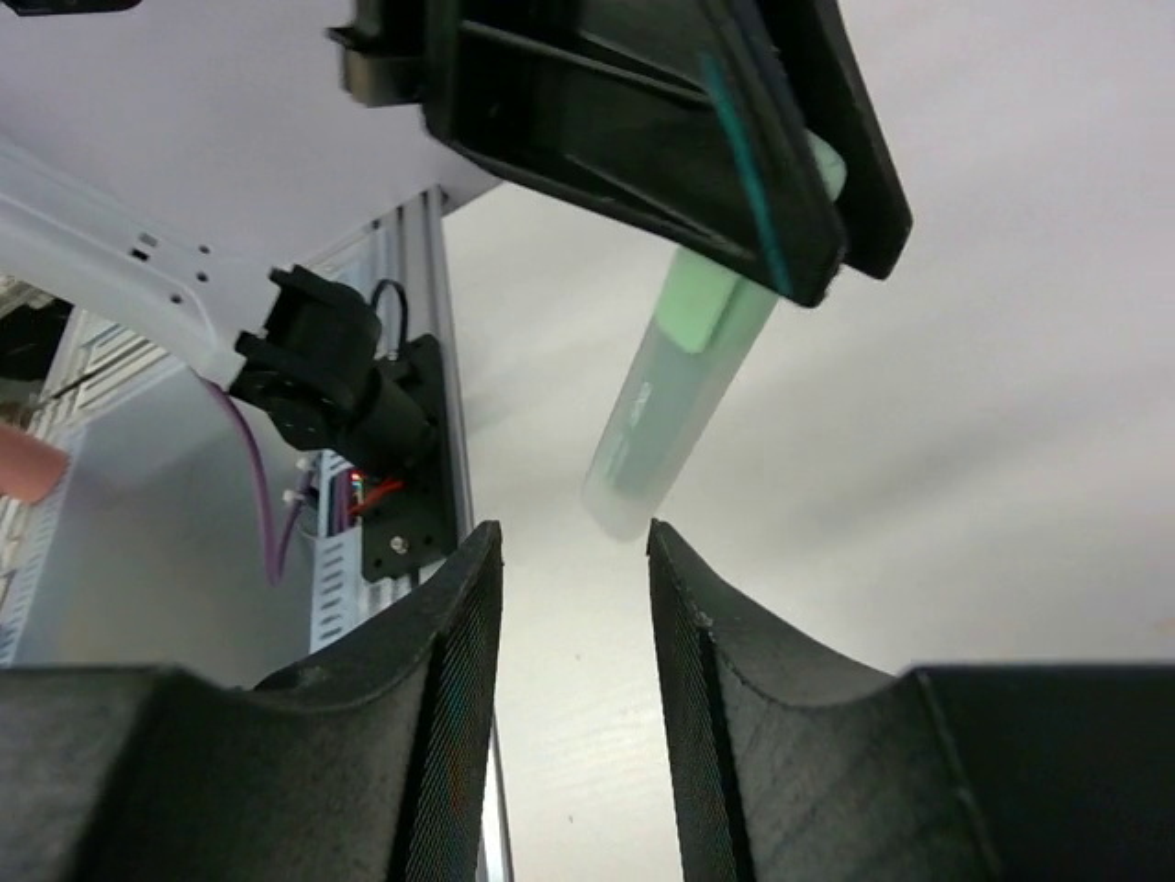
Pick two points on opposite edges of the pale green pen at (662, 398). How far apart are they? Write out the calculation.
Physical size ≈ 2.0 cm
Opposite edges: (626, 381), (707, 421)
Size in the image = sqrt((707 - 626)^2 + (421 - 381)^2) = 90 px
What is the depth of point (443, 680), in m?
0.085
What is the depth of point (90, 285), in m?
0.358
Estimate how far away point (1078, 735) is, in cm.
3.3
